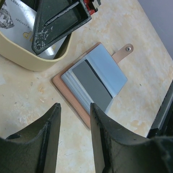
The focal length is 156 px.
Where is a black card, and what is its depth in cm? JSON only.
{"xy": [92, 84], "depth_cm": 25.6}
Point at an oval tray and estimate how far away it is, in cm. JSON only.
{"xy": [13, 54], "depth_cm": 18.4}
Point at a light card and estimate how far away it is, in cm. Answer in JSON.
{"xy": [13, 21], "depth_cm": 20.1}
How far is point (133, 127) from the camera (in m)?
0.316
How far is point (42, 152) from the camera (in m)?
0.069
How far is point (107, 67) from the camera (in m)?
0.307
